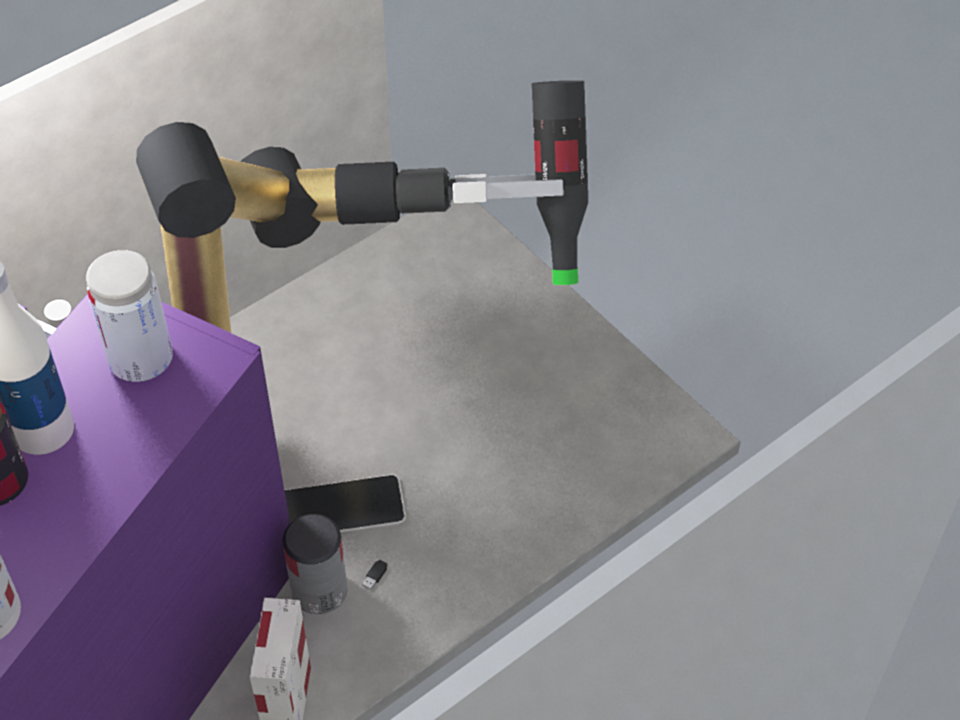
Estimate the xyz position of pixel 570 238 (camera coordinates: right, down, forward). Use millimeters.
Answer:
(104, -139, 1896)

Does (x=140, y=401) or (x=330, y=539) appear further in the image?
(x=330, y=539)

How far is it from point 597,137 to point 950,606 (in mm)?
1220

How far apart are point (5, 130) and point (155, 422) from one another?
1.911ft

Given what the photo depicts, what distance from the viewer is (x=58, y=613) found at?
1473mm

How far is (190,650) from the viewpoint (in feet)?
5.84

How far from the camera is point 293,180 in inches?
73.72

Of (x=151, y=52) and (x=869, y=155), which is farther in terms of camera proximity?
(x=869, y=155)

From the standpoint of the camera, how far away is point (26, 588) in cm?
147.7

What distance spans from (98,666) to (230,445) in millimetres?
250

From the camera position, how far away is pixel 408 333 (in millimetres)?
2193

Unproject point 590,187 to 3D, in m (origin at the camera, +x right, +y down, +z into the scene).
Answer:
(0.222, -0.347, 3.322)

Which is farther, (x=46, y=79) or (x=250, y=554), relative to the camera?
(x=46, y=79)

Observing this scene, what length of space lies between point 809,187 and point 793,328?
371 mm

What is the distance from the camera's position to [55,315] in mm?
1913

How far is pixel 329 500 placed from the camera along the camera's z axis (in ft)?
6.64

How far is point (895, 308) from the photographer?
313.1cm

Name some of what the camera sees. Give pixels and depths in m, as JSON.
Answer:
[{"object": "phone", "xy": [352, 503], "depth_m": 2.020}, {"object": "box", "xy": [280, 662], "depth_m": 1.723}]
